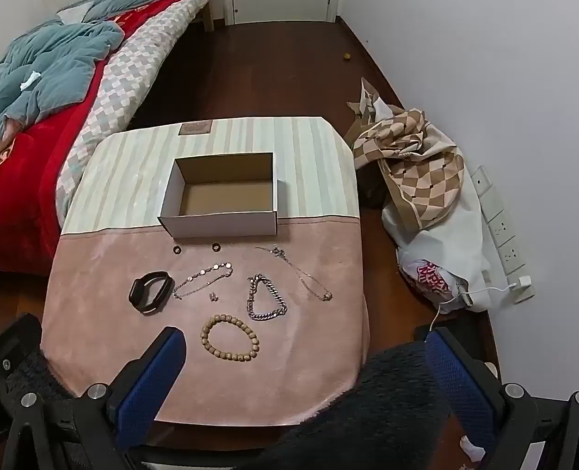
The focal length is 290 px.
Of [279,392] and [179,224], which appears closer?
[279,392]

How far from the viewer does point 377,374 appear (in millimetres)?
313

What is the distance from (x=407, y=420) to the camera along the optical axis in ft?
0.796

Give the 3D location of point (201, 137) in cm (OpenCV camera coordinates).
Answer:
(-19.0, -21.1, 57.0)

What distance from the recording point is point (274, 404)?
1.111 feet

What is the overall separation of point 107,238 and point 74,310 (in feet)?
0.485

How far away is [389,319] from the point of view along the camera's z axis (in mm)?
825

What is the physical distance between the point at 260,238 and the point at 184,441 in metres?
0.678

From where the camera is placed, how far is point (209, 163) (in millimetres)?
469

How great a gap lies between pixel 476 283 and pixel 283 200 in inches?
22.86

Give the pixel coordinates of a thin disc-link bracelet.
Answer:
[204, 280]

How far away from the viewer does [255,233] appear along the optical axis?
17.97 inches

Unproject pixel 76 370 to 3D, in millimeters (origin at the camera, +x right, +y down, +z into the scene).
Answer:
(-361, 218, 336)

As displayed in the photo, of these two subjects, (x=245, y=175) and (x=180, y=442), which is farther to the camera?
(x=180, y=442)

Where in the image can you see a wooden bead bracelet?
[230, 337]

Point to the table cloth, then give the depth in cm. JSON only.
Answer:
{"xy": [95, 303], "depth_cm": 39.4}

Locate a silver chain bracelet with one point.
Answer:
(266, 298)

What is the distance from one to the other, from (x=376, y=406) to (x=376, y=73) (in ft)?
5.580

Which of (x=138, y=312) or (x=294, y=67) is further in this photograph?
(x=294, y=67)

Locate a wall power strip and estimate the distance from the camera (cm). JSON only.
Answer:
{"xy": [499, 229], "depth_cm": 68.5}

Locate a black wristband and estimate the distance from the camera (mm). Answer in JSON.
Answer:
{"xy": [149, 292], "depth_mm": 409}

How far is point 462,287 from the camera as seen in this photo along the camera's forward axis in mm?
679

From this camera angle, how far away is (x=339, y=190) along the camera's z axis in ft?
1.666
